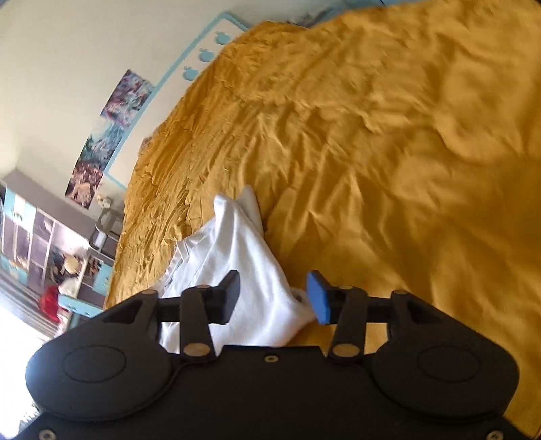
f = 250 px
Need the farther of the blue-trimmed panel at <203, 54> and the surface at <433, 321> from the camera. blue-trimmed panel at <203, 54>
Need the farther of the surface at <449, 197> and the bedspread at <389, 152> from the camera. bedspread at <389, 152>
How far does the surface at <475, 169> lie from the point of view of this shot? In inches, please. 4.9
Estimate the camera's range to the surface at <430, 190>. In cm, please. 15.4
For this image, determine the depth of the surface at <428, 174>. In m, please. 0.160
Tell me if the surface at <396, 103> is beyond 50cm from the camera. No.
